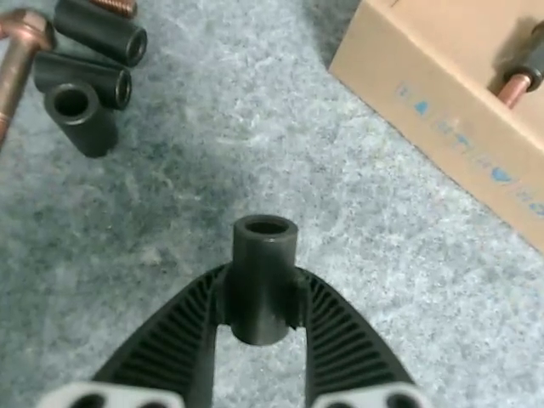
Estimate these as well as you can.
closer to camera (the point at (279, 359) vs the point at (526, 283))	point at (279, 359)
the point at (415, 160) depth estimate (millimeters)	187
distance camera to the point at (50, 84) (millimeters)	158
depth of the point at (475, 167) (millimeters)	168
